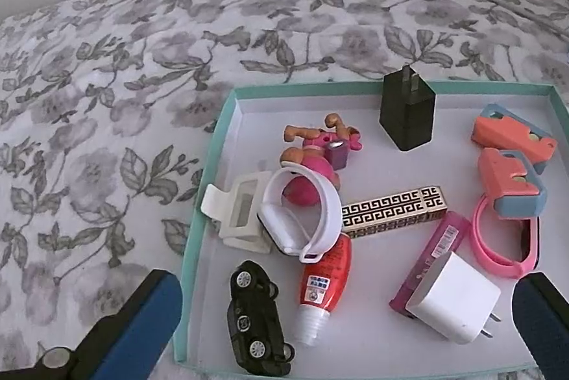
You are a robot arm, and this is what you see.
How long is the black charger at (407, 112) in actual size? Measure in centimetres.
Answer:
It comes to about 6.7 centimetres.
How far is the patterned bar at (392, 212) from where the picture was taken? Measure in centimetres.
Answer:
I'd say 26.8 centimetres.
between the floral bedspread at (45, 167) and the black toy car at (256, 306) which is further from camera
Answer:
I'd go with the floral bedspread.
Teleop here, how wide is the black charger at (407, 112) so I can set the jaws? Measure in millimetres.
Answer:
Best guess: 44 millimetres.
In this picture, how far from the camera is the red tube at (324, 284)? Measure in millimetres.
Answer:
Maybe 236 millimetres.
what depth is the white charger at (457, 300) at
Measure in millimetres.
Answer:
211 millimetres.
